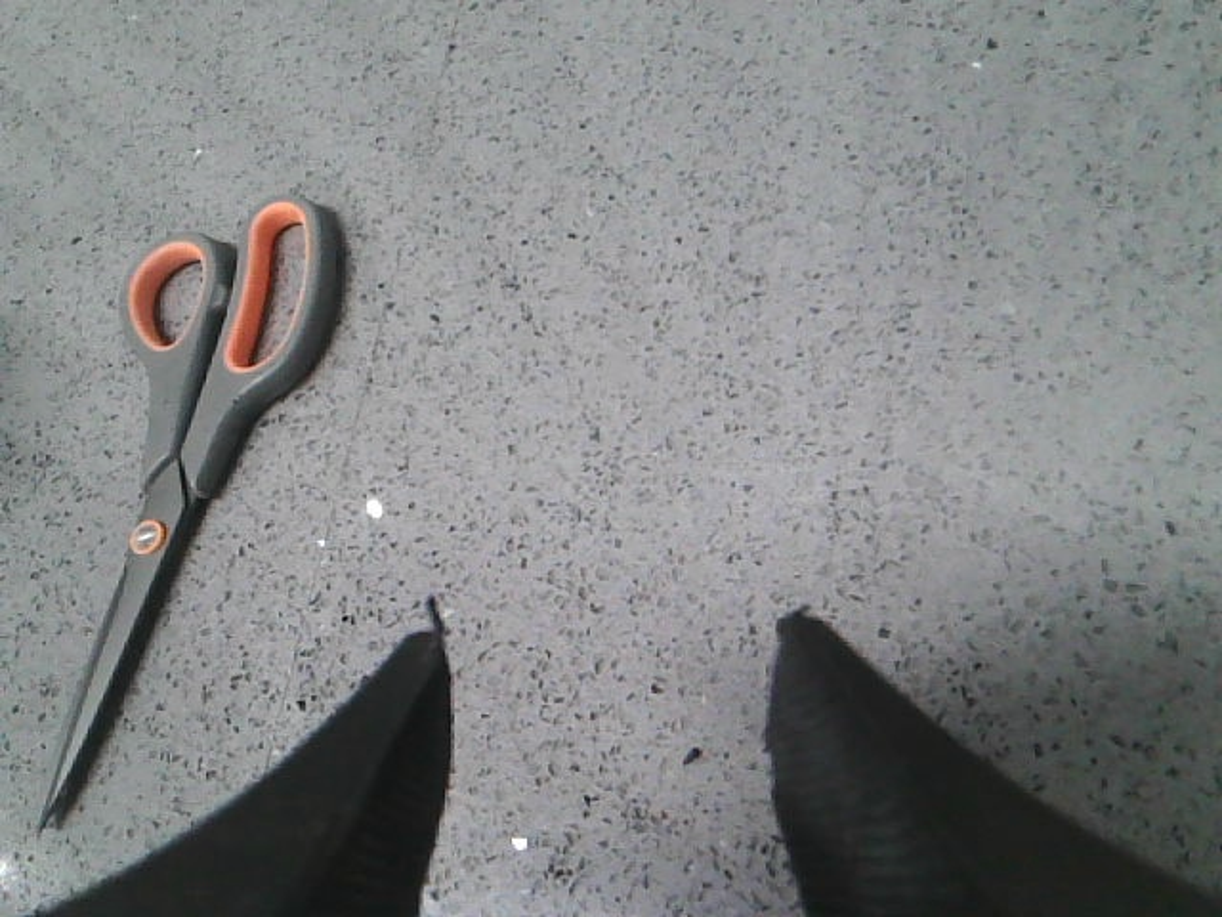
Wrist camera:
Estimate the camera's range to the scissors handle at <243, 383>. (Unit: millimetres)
About 289 millimetres
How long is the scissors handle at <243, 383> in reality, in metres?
About 0.086 metres
